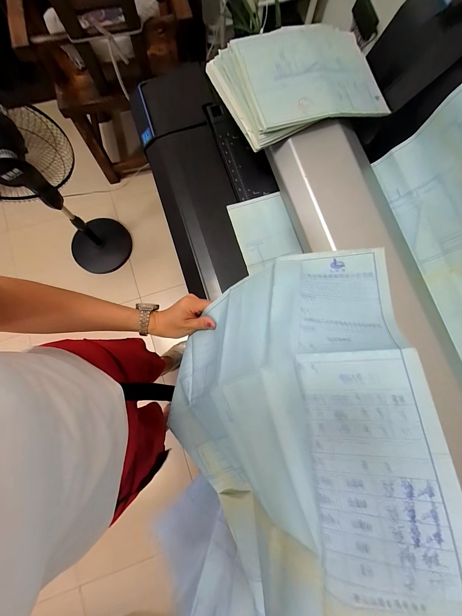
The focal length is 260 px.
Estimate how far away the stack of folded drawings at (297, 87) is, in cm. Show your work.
Endpoints: (222, 101), (366, 61)
Physical size ~ 30.4 cm
Size in the image = sqrt((366 - 222)**2 + (101 - 61)**2) = 149 px
Depth = focal length * physical size / size in the image = 260 * 30.4 / 149 = 53.0 cm
